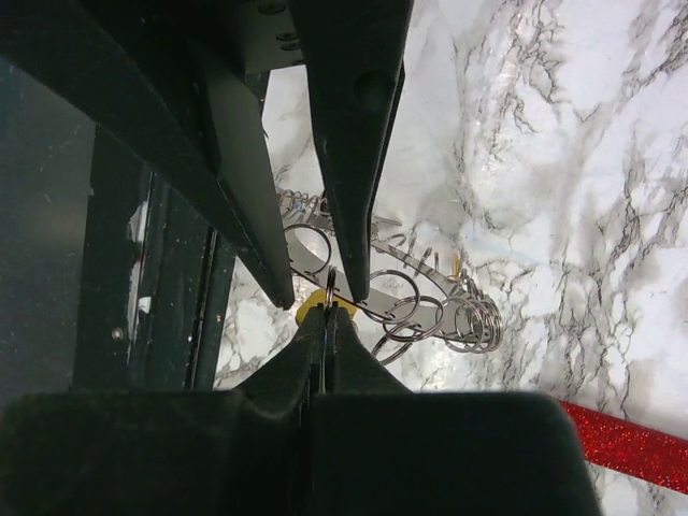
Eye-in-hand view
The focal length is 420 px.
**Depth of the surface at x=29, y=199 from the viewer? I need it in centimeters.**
40.7 cm, roughly.

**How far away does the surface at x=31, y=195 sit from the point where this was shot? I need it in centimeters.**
Somewhere near 40.6 cm.

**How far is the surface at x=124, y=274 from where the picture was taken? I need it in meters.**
0.399 m or so.

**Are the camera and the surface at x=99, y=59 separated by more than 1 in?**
Yes.

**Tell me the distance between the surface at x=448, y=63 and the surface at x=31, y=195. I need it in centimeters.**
Approximately 40.4 cm.

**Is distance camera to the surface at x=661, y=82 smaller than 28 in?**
Yes.

